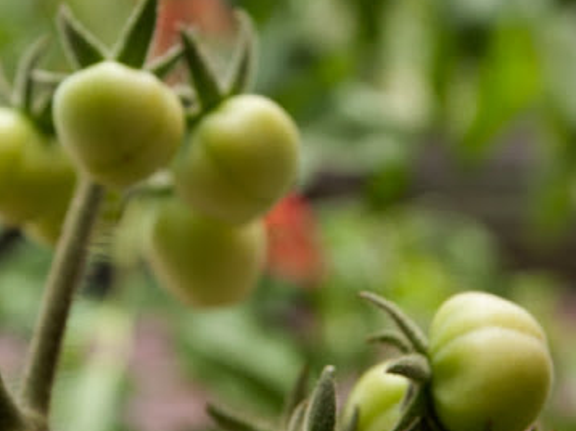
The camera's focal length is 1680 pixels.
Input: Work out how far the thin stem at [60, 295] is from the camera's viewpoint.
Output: Around 24.5 cm.
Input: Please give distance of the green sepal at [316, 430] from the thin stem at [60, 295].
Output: ~5.0 cm
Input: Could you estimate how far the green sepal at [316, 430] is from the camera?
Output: Roughly 21.1 cm from the viewpoint.
